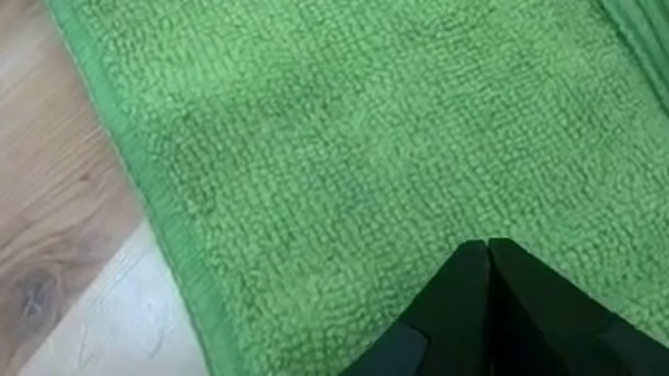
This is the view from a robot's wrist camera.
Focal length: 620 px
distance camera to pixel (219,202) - 12.5 centimeters
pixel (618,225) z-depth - 12.3 centimeters
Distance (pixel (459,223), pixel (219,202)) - 4.7 centimeters
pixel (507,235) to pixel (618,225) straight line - 2.4 centimeters
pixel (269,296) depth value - 12.0 centimeters
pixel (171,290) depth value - 12.3 centimeters
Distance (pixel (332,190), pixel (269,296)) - 2.4 centimeters
